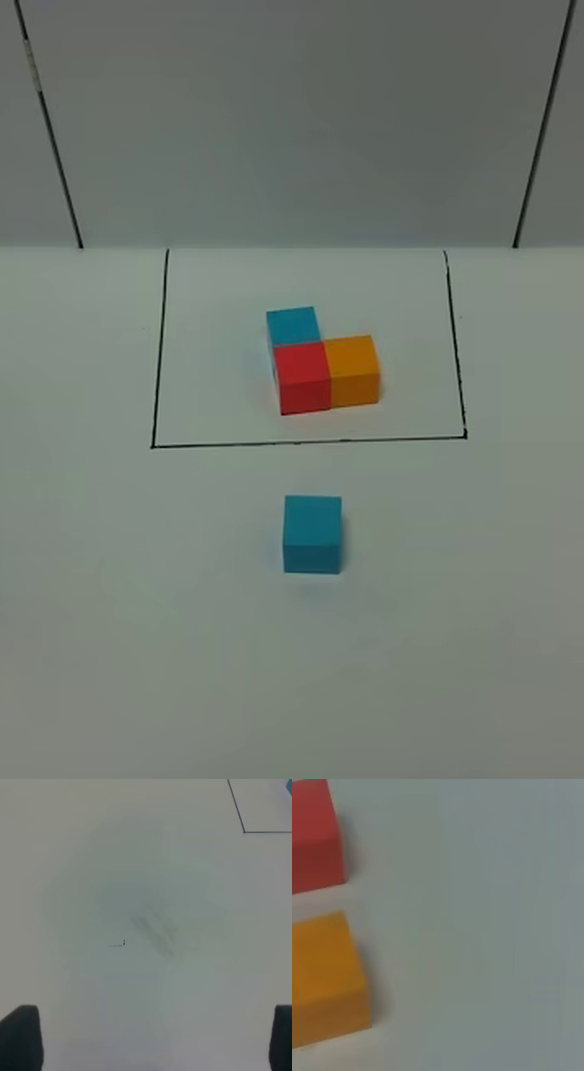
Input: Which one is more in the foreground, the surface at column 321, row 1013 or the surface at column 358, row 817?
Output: surface at column 321, row 1013
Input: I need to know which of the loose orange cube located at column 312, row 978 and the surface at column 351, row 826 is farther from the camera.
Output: surface at column 351, row 826
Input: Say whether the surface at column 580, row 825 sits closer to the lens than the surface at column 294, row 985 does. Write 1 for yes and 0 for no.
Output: 0
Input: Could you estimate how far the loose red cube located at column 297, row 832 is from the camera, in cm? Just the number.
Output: 41.1
